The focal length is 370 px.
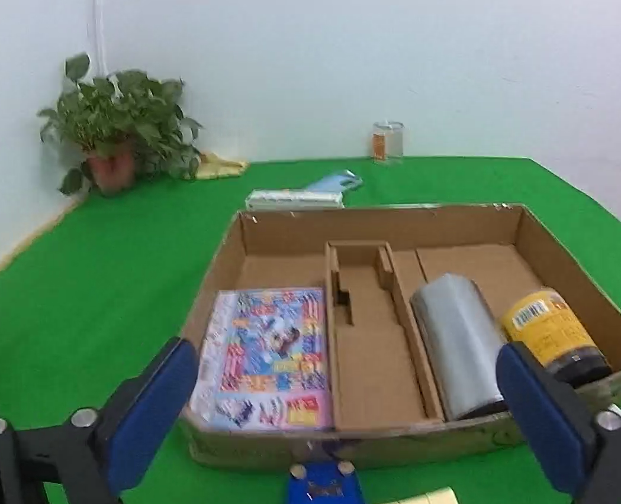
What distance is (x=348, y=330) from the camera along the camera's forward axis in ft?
1.23

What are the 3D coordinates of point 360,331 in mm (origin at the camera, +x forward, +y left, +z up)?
(372, -51, -83)

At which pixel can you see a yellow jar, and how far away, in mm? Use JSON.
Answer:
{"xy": [549, 336], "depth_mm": 264}

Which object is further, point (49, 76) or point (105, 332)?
point (49, 76)

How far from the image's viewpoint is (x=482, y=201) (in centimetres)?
70.6

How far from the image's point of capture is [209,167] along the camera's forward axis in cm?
103.3

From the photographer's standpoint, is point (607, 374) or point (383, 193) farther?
point (383, 193)

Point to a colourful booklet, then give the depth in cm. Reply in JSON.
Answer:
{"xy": [265, 351], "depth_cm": 32.9}

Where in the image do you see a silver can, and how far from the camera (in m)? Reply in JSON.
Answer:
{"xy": [454, 346], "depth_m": 0.289}

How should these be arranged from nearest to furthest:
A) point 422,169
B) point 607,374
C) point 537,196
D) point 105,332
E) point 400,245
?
point 607,374
point 105,332
point 400,245
point 537,196
point 422,169

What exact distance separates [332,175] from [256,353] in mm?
602

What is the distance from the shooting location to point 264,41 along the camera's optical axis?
879 mm

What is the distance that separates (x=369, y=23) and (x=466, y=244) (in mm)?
675

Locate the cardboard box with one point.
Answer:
(572,262)

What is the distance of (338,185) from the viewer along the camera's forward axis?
2.621 feet

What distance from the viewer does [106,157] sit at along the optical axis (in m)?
0.89

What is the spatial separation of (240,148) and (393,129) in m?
0.45

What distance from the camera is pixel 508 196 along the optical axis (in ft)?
2.38

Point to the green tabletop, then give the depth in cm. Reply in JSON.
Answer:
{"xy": [105, 274], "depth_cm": 55.3}

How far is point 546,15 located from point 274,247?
100.7 centimetres

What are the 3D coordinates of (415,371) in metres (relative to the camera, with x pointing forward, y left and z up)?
(0.315, -0.095, -0.111)

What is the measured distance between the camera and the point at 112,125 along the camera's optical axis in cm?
80.5
